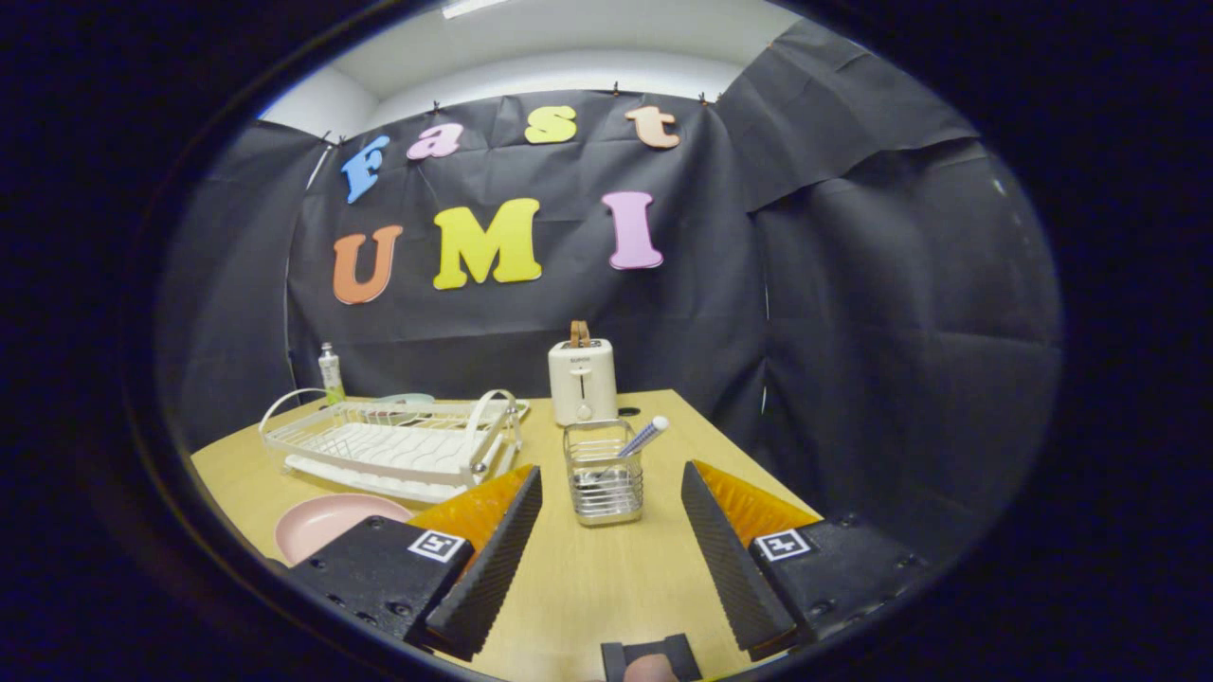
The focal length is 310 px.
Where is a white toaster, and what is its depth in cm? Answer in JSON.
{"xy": [579, 367], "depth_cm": 54.0}
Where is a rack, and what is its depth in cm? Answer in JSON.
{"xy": [406, 451], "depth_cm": 38.3}
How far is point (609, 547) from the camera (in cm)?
22.6
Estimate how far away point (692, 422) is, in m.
0.541
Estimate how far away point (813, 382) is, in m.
0.700
